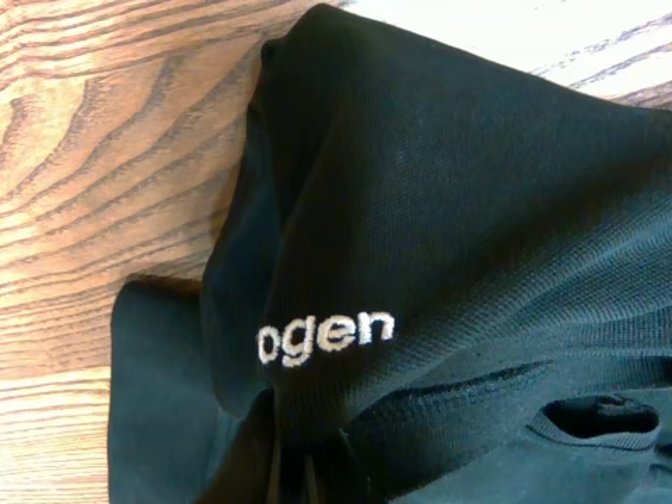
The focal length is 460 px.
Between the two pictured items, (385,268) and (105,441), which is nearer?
(385,268)

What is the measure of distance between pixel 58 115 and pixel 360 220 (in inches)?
5.14

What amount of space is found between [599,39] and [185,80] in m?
0.134

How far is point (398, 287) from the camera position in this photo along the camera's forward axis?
0.087m

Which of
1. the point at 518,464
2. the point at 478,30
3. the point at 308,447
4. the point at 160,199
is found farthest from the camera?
the point at 518,464

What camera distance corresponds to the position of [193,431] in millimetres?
212

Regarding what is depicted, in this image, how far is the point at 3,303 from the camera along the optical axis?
0.191 metres

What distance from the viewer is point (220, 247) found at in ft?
0.543

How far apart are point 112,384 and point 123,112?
12.5cm

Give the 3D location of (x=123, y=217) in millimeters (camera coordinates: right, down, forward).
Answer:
(-84, -14, 173)

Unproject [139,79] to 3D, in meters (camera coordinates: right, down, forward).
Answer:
(-0.068, -0.060, 0.151)

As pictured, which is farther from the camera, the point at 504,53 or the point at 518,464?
the point at 518,464

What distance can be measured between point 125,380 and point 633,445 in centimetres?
22.7

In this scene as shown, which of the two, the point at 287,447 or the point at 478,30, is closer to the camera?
the point at 287,447

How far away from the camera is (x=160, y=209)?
172 mm

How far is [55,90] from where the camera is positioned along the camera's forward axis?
0.499 feet

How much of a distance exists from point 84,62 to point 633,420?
25.7 centimetres

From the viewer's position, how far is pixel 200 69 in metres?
0.150

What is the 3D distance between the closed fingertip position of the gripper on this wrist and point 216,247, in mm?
91

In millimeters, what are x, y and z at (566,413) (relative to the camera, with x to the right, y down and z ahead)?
(97, 69, 201)

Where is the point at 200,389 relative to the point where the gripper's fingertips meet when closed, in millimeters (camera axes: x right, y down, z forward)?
(-51, 27, 103)

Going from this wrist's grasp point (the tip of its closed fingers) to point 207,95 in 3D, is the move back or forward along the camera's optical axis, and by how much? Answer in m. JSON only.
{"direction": "forward", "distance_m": 0.059}

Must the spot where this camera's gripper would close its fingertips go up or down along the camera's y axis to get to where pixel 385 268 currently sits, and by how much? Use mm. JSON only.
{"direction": "up", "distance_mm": 31}

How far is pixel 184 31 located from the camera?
0.476 ft

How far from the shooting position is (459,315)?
0.087m

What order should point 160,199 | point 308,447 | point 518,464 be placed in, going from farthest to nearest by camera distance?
point 518,464 > point 160,199 > point 308,447

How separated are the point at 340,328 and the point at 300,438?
0.020 m
